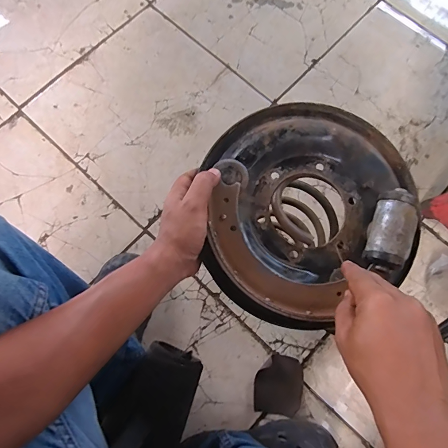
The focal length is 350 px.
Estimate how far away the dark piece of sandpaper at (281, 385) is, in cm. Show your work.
Edge pixels: (279, 353), (279, 414)
Real size ≈ 11.5 cm
Size in the image = 414 − 353 = 61 px
Distance = focal length × real size ÷ size in the image = 350 × 11.5 ÷ 61 = 66.0 cm
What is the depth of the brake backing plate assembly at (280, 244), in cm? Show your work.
Edge pixels: (310, 102), (310, 330)
Real size ≈ 26.7 cm
Size in the image = 330 − 102 = 228 px
Distance = focal length × real size ÷ size in the image = 350 × 26.7 ÷ 228 = 41.0 cm
